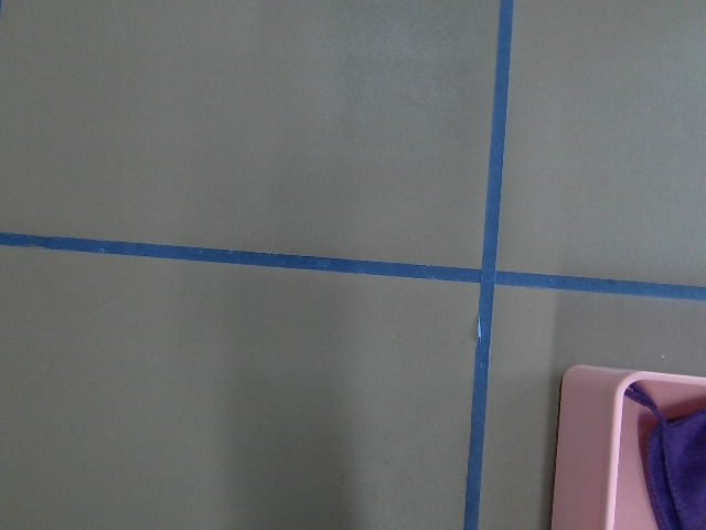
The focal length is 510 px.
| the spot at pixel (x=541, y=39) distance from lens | 15.1 inches |
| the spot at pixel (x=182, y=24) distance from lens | 15.6 inches |
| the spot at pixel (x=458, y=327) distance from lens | 14.7 inches |
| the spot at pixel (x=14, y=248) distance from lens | 15.4 inches |
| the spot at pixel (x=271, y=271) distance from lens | 15.1 inches |
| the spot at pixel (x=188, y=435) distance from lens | 14.9 inches |
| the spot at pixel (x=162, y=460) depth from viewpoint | 14.9 inches |
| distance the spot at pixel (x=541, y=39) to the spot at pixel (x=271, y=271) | 10.5 inches |
